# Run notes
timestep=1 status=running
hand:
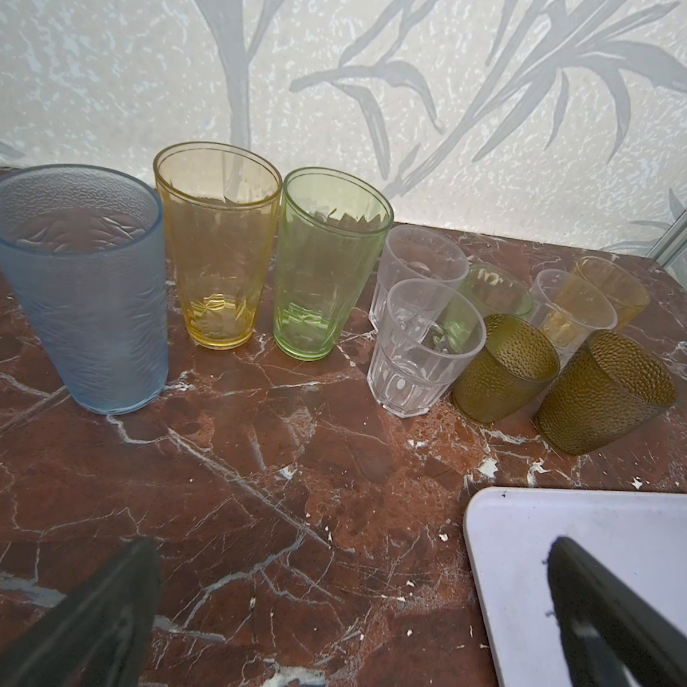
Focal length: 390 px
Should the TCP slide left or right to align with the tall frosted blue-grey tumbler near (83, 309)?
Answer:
left
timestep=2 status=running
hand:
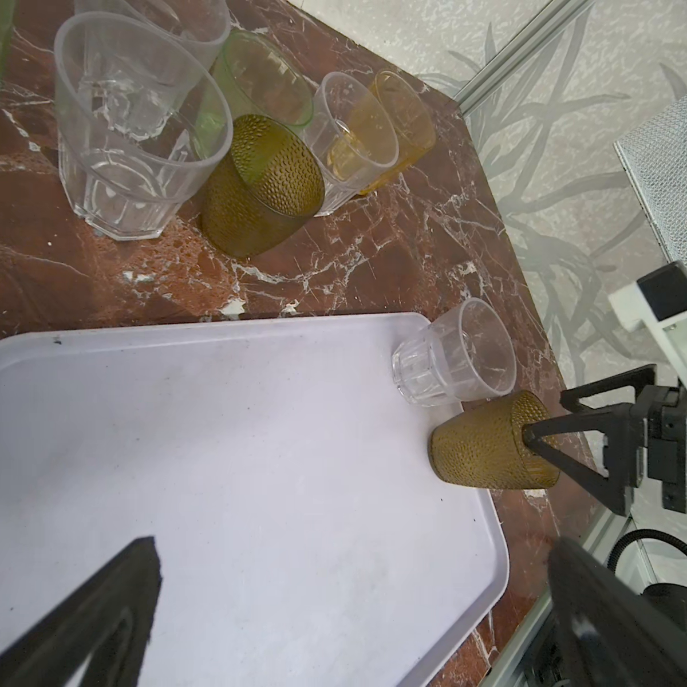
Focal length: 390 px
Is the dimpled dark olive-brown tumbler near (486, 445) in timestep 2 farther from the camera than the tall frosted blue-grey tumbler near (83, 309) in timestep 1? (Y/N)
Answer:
Y
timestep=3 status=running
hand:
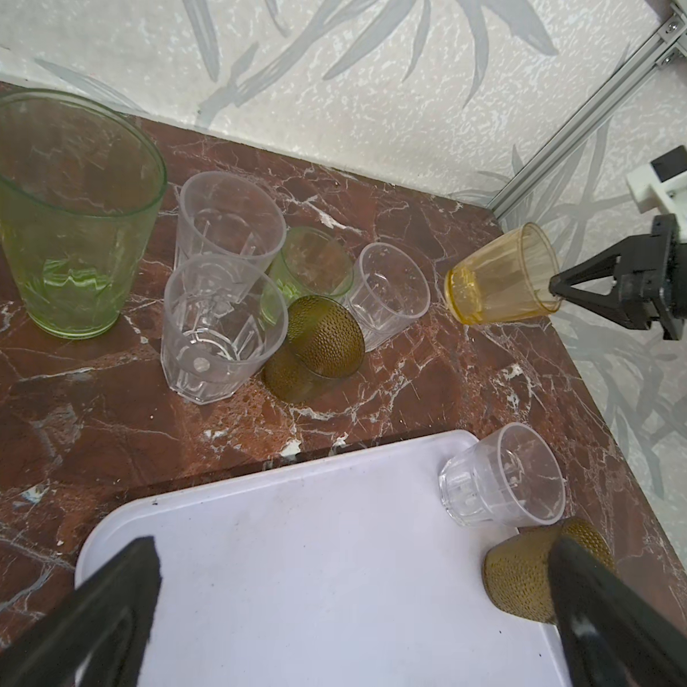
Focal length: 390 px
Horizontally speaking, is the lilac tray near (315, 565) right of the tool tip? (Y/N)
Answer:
N
